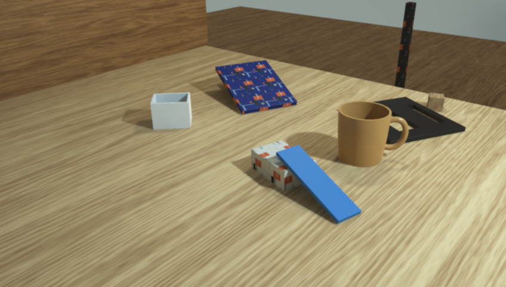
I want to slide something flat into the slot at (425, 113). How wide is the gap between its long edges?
Around 1.8 cm.

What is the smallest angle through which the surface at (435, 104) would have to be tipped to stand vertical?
Around 0°.

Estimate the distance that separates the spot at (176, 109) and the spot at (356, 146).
Around 36.2 cm.

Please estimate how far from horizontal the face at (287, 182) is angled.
Around 90°.

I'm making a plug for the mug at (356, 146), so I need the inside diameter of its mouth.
Around 8.0 cm.

